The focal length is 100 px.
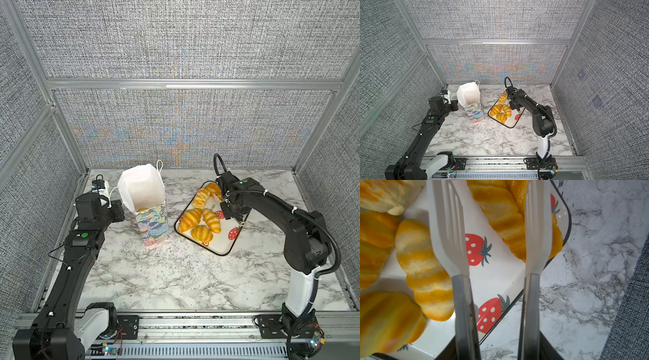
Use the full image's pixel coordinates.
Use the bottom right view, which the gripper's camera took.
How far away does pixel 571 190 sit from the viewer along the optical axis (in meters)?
0.184

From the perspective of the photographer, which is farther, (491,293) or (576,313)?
(576,313)

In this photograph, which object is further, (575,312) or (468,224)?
(575,312)

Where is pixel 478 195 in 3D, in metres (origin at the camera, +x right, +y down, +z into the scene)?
(-0.025, -0.078, 0.119)

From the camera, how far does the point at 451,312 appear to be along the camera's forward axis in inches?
5.73

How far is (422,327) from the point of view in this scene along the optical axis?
0.147m

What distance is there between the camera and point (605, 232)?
22.1 cm

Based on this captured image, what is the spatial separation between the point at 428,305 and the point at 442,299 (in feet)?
0.058

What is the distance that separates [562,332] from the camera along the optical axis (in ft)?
0.813

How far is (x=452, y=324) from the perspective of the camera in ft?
0.570

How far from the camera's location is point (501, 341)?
20.9 centimetres

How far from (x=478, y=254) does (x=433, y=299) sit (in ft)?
0.273

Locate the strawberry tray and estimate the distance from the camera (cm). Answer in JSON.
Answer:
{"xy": [497, 276], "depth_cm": 17.7}

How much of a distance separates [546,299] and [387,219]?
27.5 centimetres

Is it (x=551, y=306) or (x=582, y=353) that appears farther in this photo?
(x=582, y=353)

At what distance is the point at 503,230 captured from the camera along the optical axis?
13.3 centimetres

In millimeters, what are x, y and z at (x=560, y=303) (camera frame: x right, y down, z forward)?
(138, 78, 229)

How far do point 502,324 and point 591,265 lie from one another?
0.233 meters
